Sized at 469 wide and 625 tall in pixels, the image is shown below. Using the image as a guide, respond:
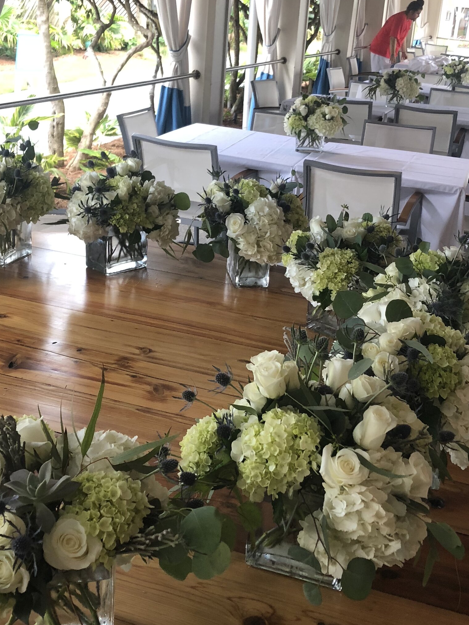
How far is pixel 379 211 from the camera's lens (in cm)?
355

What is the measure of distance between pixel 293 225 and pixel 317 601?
4.20ft

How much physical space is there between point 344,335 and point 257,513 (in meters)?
0.31

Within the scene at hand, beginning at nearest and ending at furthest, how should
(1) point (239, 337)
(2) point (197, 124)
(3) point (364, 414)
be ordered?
(3) point (364, 414) → (1) point (239, 337) → (2) point (197, 124)

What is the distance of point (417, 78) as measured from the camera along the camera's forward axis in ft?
21.7

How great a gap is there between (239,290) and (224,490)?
0.92 m

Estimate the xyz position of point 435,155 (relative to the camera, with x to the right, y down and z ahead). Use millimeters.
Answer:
(1241, -972, 4852)

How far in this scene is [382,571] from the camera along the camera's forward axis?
1.17 metres

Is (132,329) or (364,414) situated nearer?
(364,414)

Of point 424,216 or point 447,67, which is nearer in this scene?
point 424,216

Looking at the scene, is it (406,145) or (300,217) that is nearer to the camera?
(300,217)

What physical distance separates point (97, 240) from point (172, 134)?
2.70 meters

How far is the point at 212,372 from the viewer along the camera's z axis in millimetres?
1676

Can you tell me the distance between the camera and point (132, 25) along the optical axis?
319 inches

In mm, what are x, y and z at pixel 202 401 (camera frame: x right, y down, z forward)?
(-60, 167, 1476)

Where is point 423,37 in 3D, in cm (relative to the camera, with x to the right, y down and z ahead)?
(427, -621, 1769)

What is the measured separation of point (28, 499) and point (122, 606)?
0.32 m

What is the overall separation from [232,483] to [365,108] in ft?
16.3

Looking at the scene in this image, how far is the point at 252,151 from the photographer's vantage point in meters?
4.46

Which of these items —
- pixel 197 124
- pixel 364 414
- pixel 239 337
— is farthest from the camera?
pixel 197 124

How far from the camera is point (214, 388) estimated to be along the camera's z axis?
163 centimetres

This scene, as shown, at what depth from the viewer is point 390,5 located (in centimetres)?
1394

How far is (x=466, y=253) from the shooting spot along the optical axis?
5.16ft
